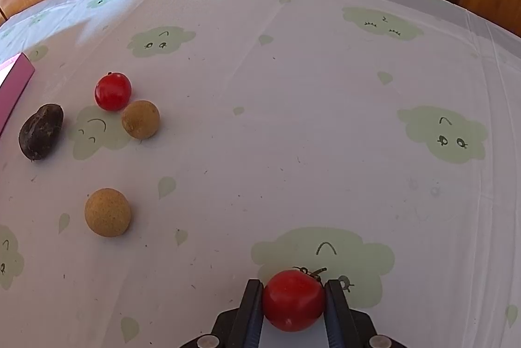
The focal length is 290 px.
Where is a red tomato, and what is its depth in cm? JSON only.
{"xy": [293, 301], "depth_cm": 10.8}
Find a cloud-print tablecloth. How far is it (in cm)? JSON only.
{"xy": [346, 120], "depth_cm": 16.1}
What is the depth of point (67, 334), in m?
0.112
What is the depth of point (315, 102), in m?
0.165
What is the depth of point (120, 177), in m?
0.147
